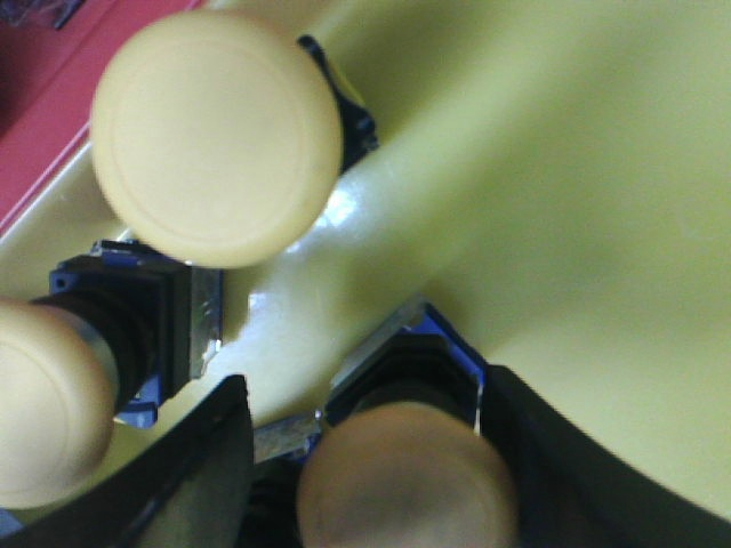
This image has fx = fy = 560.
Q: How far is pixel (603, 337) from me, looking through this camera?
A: 6.5 inches.
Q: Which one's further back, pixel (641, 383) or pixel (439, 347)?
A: Pixel (641, 383) lies farther out.
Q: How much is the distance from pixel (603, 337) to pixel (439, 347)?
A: Approximately 2.2 inches.
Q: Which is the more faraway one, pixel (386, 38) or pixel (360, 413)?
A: That's pixel (386, 38).
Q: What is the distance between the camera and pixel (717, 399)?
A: I'd estimate 6.5 inches.
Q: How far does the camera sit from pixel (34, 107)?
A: Approximately 5.2 inches.
